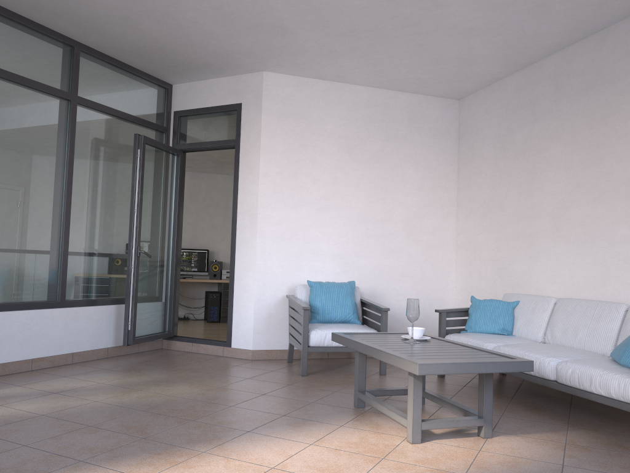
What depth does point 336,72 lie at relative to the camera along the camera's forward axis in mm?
5495

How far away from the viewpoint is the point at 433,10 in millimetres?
4111

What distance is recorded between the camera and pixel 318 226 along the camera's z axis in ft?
18.6

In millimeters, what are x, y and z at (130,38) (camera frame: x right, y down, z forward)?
(-1638, -1753, 4835)

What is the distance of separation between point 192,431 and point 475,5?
138 inches

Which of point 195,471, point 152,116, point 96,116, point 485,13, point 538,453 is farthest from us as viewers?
point 152,116

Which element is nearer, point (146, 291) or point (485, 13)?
point (485, 13)

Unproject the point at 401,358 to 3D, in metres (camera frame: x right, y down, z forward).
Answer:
(0.46, 0.65, 2.91)

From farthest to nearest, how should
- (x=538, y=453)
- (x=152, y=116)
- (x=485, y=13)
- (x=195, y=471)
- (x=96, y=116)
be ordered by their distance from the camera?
(x=152, y=116) → (x=96, y=116) → (x=485, y=13) → (x=538, y=453) → (x=195, y=471)

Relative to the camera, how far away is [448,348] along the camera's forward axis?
3369 mm

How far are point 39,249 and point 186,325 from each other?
4567 millimetres

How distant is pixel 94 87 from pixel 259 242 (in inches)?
84.0

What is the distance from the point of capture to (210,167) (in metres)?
9.47

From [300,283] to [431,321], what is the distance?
1571 mm

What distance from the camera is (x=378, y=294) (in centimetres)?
583

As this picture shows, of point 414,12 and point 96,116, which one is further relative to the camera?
point 96,116

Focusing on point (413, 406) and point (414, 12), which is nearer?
point (413, 406)

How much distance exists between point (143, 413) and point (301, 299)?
7.20 ft

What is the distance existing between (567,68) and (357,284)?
2812mm

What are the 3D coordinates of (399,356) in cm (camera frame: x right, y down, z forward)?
(46, 65, 295)

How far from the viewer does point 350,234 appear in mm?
5760

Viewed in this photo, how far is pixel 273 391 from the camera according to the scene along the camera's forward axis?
161 inches

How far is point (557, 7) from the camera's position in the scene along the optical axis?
4006 mm
